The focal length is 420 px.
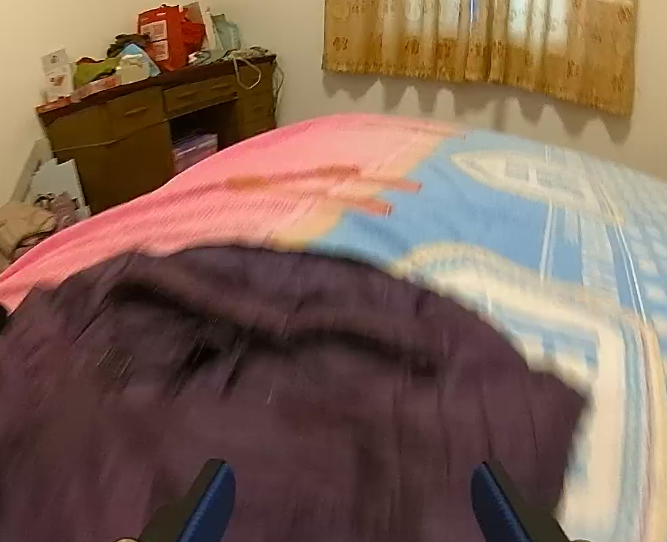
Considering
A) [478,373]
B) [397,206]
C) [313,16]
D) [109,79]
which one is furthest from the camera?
[313,16]

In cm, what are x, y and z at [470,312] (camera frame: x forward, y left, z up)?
(30.1, -10.2, -2.9)

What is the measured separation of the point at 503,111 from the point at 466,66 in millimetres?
267

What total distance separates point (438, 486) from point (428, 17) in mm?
1974

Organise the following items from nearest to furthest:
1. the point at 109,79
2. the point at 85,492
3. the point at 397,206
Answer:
the point at 85,492 → the point at 397,206 → the point at 109,79

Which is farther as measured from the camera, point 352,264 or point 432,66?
point 432,66

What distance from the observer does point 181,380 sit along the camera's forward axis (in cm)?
27.2

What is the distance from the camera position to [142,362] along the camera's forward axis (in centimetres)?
29.1

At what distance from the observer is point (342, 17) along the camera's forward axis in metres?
1.80

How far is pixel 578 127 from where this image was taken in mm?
1581

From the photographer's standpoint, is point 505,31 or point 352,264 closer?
point 352,264

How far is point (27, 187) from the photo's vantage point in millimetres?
1539

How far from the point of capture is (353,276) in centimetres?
34.4

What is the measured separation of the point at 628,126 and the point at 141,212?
190.3cm

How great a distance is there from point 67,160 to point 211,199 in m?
1.47

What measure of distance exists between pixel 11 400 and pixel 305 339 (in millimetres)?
244

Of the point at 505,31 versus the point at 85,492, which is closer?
the point at 85,492

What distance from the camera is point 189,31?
1.87 meters

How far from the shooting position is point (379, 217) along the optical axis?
52.0cm

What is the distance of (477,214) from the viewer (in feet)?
1.76

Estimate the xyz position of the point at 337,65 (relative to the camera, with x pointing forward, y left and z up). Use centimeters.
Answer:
(193.1, -1.3, 104.9)

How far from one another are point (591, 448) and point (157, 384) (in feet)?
1.01

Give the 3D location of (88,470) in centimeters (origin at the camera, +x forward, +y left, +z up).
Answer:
(20.2, 15.4, -11.4)
